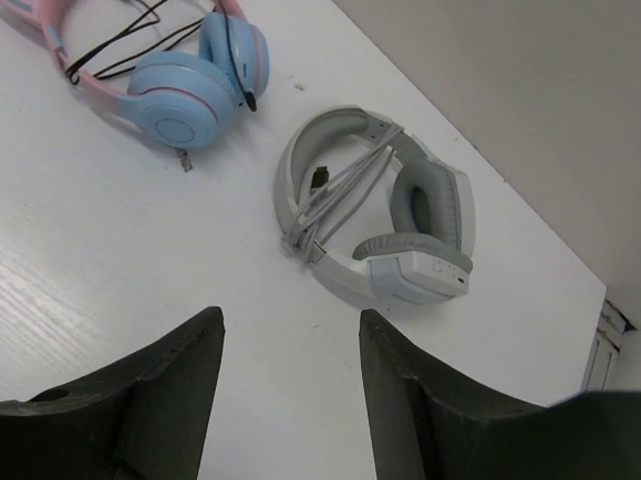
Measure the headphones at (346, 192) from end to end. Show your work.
True size: about 21.2 cm
Edges: (280, 159), (471, 255)
Size in pixels = sqrt((471 - 280)^2 + (255 - 159)^2) = 214 px
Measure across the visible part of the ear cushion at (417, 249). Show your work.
True size: about 10.1 cm
Edges: (362, 243), (465, 255)
Size in pixels = sqrt((465 - 362)^2 + (255 - 243)^2) = 104 px
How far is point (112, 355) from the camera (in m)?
0.34
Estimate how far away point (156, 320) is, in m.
0.36
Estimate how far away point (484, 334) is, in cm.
51.5
